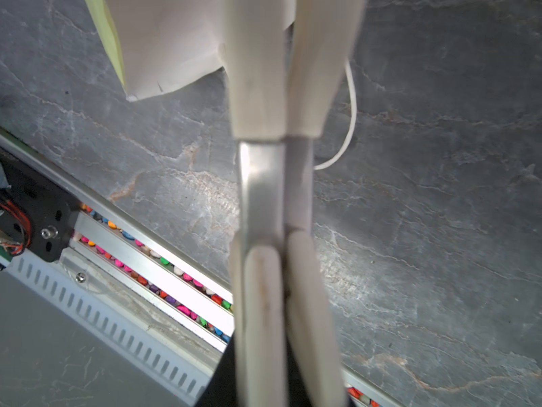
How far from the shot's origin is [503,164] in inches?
6.09

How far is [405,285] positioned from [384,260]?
26mm

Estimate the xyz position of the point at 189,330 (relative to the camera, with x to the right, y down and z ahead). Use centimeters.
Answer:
(-8.1, 11.8, 23.2)

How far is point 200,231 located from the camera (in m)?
0.207

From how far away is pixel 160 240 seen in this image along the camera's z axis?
0.219 meters

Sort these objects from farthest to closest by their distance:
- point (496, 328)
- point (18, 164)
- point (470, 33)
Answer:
point (18, 164), point (496, 328), point (470, 33)

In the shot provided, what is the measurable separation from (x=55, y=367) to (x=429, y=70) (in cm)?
45.6

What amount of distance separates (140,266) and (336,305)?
0.188 m

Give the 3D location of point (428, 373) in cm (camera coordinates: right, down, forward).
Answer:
(13.2, 13.3, 19.3)

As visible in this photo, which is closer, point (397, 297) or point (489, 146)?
point (489, 146)

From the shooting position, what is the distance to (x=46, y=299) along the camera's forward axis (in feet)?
0.836

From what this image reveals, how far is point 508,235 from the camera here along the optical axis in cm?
16.2

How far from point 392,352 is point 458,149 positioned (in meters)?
0.160

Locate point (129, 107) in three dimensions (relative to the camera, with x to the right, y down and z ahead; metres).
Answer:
(-0.123, -0.078, 0.197)

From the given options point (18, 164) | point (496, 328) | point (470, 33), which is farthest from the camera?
point (18, 164)

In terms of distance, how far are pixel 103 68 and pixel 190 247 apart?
164mm

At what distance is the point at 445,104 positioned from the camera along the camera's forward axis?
0.505ft

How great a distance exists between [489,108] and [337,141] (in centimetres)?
10.1

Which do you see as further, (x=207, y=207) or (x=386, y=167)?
(x=207, y=207)

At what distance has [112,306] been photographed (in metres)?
0.240

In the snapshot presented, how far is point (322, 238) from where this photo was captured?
0.615 ft

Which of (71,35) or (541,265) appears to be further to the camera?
(71,35)

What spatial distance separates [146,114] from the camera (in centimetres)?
19.5
